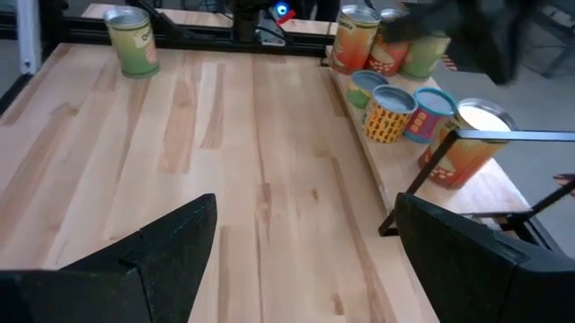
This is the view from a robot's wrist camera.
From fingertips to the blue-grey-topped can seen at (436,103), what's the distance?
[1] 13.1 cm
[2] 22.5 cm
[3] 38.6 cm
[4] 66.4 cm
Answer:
3
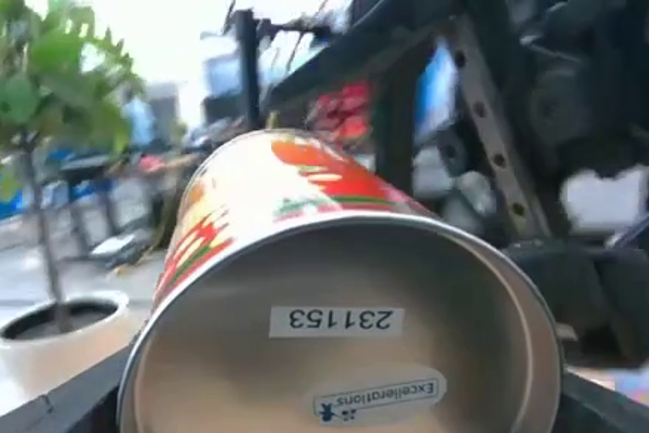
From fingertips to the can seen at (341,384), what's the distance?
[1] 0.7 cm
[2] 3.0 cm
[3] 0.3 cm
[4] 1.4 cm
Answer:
2
